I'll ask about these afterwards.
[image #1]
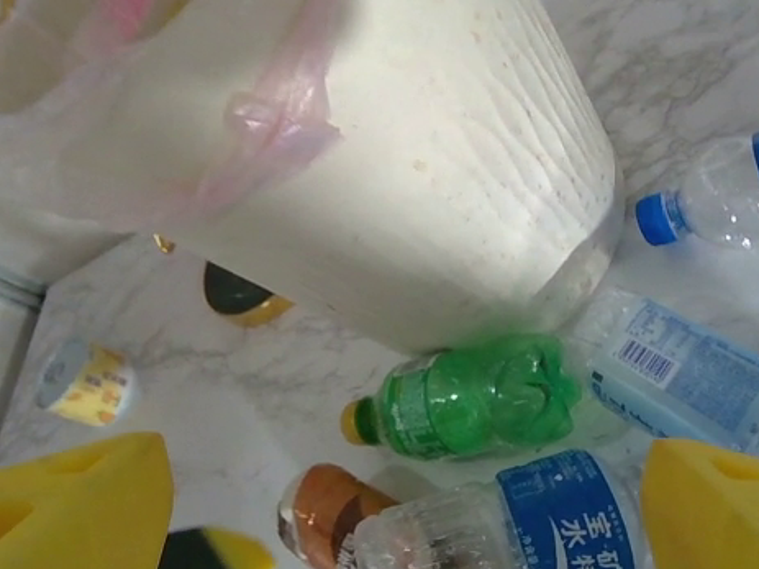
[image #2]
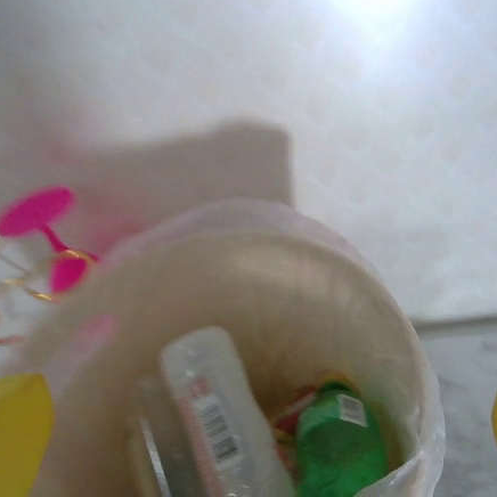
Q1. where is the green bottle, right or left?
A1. right

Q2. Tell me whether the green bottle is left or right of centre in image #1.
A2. right

